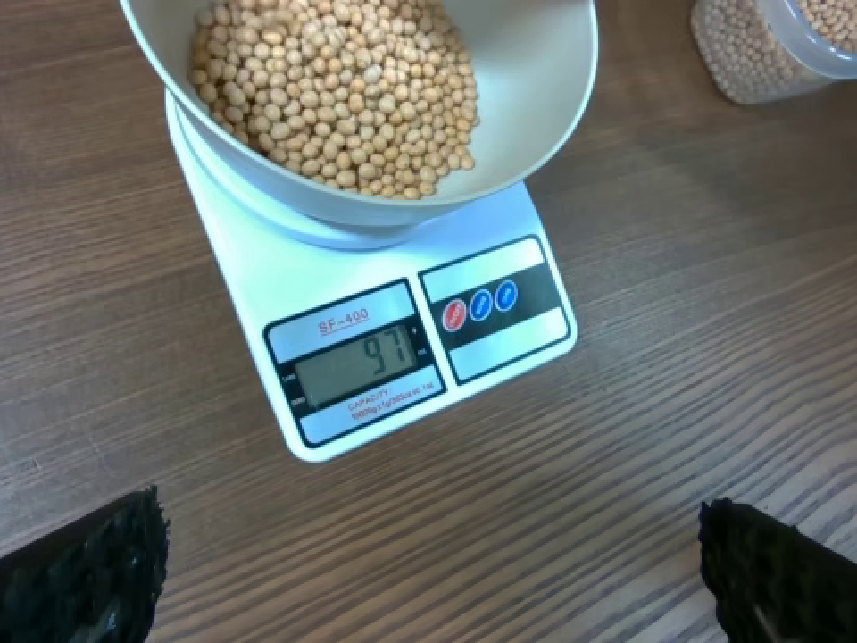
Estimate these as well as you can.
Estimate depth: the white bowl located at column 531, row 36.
251 mm
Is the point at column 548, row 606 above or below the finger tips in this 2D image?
below
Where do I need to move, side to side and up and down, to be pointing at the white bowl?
36 mm to the right and 73 mm up
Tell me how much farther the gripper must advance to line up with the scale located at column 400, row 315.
166 mm
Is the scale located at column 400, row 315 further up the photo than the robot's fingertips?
yes
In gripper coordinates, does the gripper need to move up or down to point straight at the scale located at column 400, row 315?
down
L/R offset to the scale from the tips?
21 mm to the left
